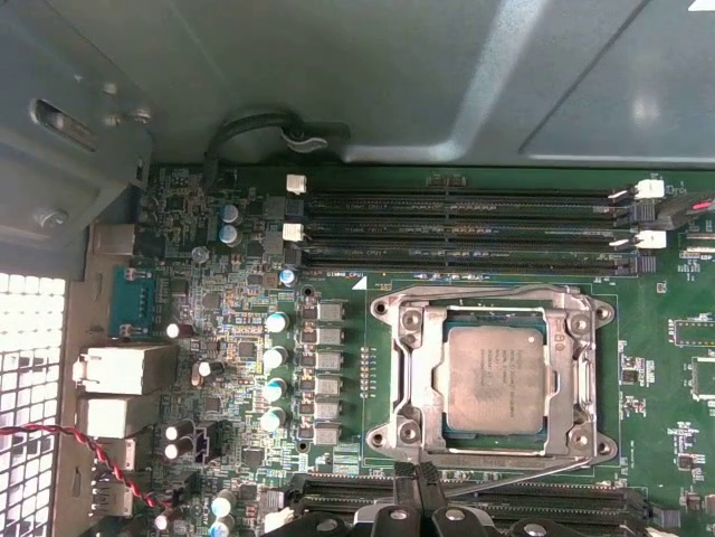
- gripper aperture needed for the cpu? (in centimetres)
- Around 4.4 cm.
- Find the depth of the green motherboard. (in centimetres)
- Around 18.3 cm.
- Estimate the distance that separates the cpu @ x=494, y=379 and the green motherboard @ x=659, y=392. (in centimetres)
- Around 7.1 cm.
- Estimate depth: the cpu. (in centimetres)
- Around 17.9 cm.
